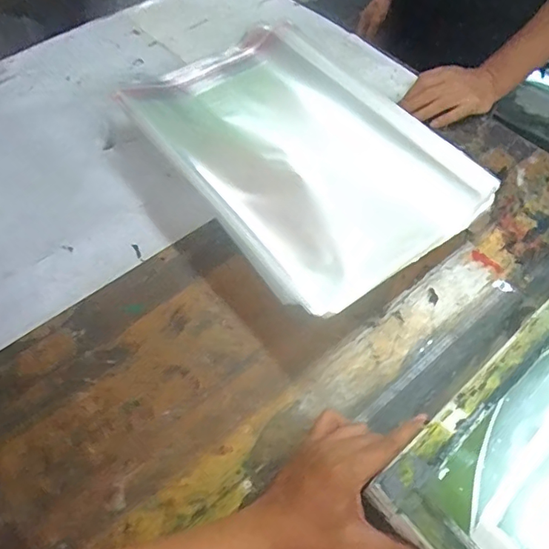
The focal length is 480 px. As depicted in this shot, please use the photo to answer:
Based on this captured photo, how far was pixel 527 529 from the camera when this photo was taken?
0.387m

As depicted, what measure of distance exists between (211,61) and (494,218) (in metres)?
0.423

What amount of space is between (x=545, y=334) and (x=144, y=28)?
0.723m

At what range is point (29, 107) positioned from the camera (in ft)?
2.276

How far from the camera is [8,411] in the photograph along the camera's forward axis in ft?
1.554

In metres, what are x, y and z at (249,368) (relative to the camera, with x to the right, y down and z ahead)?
(-0.025, 0.096, 0.498)

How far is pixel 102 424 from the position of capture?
467 mm

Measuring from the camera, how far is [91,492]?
17.06 inches

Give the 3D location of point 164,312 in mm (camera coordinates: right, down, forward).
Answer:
(-120, 42, 530)

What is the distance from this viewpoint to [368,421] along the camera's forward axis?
467 millimetres

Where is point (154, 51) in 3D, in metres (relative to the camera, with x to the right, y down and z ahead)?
(-0.189, -0.351, 0.764)

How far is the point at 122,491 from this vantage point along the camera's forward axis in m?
0.433

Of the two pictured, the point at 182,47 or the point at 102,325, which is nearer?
the point at 102,325

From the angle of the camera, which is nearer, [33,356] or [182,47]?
[33,356]

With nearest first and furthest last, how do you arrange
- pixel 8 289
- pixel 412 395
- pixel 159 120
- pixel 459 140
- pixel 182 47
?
pixel 412 395, pixel 8 289, pixel 159 120, pixel 459 140, pixel 182 47

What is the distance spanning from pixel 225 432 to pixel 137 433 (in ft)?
0.275

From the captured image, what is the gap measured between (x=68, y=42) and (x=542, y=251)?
2.407 feet

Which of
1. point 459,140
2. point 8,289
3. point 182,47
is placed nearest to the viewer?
point 8,289

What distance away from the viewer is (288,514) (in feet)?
1.223

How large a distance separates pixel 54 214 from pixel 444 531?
1.687ft

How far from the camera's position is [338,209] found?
0.521 m

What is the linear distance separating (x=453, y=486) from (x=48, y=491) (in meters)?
0.354

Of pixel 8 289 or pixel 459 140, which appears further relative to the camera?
pixel 459 140
